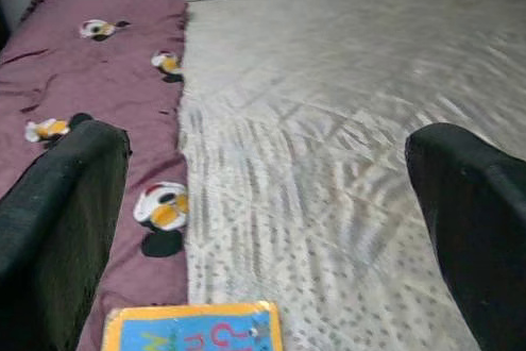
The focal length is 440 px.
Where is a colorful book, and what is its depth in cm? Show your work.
Location: (193, 340)
Opposite edges: (103, 336), (281, 336)
Apparent size = 281 - 103 = 178 px
Actual size ≈ 17.9 cm
Depth = focal length * actual size / apparent size = 440 * 17.9 / 178 = 44.2 cm
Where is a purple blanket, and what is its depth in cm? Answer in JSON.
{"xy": [55, 96], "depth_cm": 89.0}
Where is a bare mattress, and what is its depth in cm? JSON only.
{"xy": [373, 105], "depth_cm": 79.8}
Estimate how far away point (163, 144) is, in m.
0.71
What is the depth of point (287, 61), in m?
0.98
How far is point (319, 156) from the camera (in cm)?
69.0
